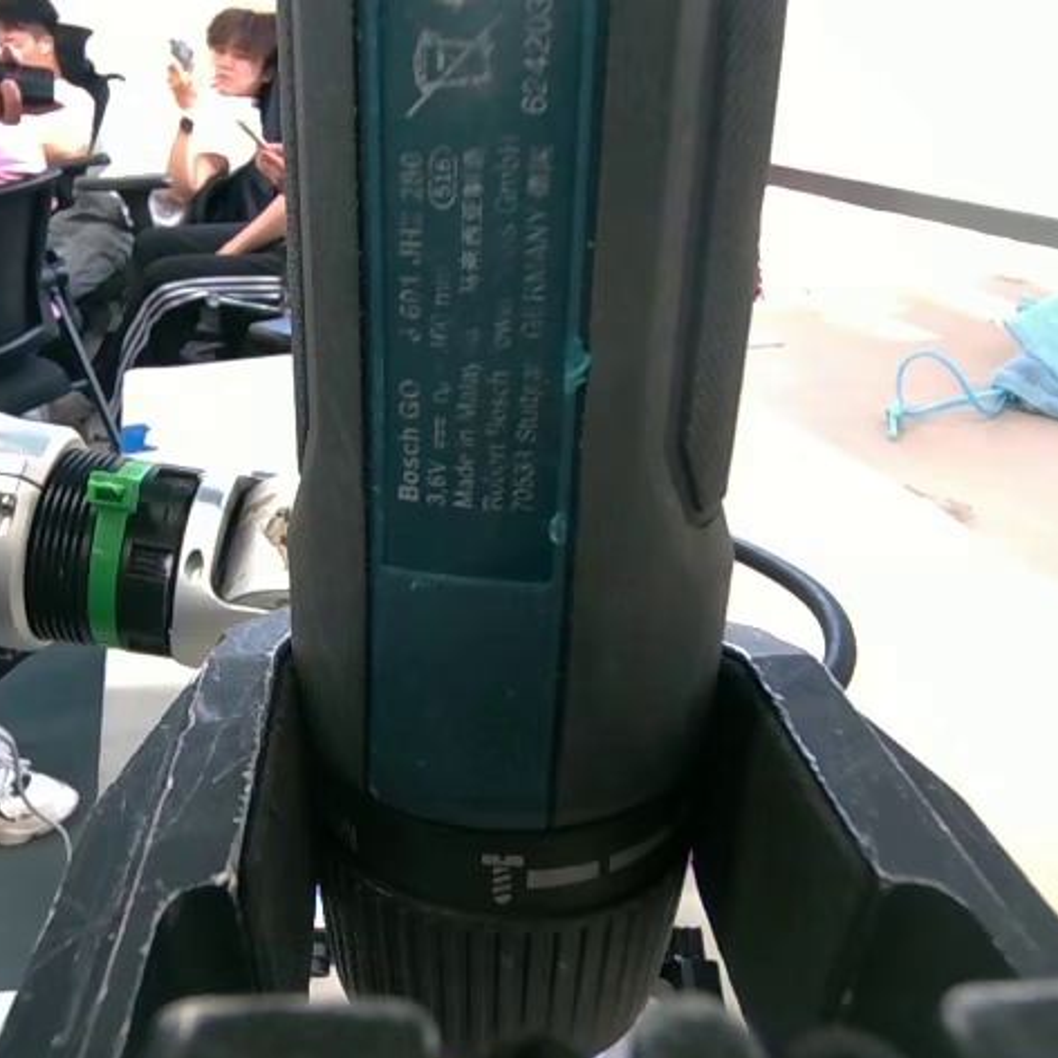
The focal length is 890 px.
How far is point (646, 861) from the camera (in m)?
0.075
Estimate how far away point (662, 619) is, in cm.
6.5
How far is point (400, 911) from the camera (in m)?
0.076
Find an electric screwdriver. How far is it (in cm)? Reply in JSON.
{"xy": [523, 292], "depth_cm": 5.7}
